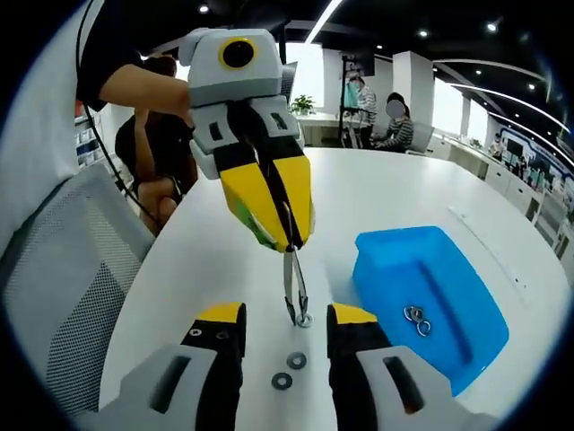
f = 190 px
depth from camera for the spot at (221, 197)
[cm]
35.1 centimetres
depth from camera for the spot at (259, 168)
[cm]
9.5 centimetres
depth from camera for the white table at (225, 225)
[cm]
27.4 centimetres
